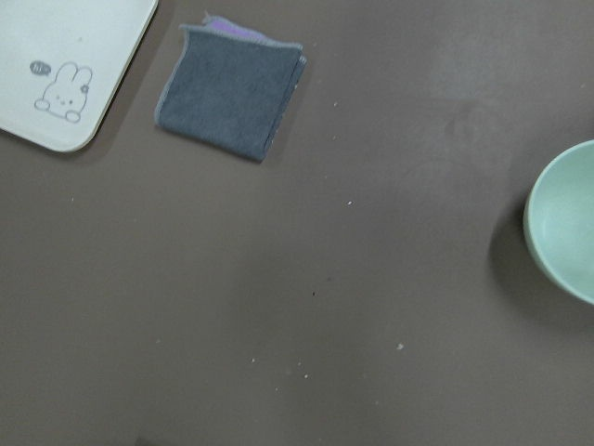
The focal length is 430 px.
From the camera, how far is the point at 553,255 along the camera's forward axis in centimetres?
36.1

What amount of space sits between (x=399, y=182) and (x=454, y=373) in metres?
0.176

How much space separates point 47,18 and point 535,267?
0.577 meters

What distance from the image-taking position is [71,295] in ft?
1.412

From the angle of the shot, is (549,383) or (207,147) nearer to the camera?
(549,383)

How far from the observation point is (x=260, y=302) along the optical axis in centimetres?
40.4

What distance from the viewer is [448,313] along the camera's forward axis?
38.0cm

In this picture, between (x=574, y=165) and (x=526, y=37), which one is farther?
(x=526, y=37)

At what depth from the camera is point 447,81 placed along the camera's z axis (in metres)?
0.416

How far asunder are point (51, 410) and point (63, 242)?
0.537 feet

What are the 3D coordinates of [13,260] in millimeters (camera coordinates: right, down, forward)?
(-296, 41, 445)

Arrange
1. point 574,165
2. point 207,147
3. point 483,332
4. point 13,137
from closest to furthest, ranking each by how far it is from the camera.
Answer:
point 574,165 → point 483,332 → point 207,147 → point 13,137

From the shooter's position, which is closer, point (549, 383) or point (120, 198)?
point (549, 383)

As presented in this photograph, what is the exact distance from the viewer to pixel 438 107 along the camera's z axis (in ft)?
1.356

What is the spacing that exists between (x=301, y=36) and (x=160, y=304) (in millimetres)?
306

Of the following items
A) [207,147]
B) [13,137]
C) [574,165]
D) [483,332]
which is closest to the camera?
[574,165]

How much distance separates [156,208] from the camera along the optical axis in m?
0.434

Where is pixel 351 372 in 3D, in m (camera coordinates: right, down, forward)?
(0.047, 0.134, 0.383)

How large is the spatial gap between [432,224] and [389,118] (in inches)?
4.36

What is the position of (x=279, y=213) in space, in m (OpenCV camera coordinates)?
(-0.018, -0.008, 0.416)

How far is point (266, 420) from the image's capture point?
386 mm

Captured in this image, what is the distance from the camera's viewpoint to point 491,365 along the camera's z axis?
14.51 inches

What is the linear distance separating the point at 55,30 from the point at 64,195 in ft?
0.641
